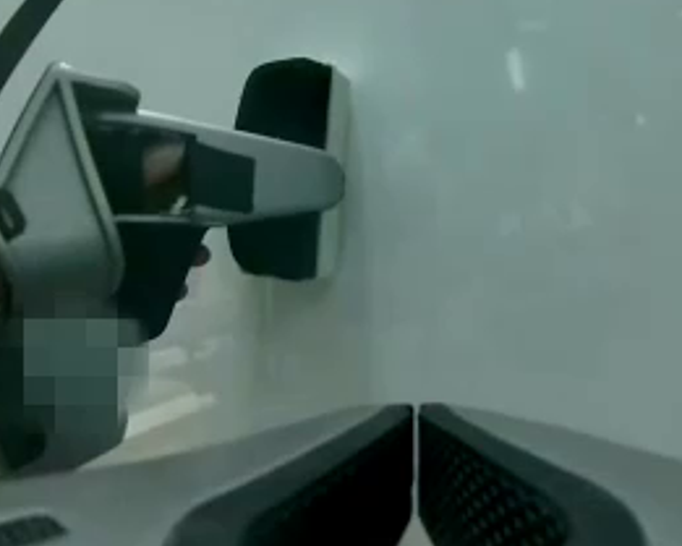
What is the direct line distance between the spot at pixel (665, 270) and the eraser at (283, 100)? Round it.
Close to 19 cm.

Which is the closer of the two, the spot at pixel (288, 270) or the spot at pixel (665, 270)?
It looks like the spot at pixel (665, 270) is nearer.

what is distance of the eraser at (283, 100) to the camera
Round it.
Depth: 19 cm.

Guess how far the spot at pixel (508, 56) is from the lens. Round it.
16 cm, roughly.

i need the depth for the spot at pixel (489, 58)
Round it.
It's about 16 cm away.

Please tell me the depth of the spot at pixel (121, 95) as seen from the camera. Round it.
It's about 11 cm away.

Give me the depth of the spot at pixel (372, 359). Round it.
It's roughly 20 cm from the lens.

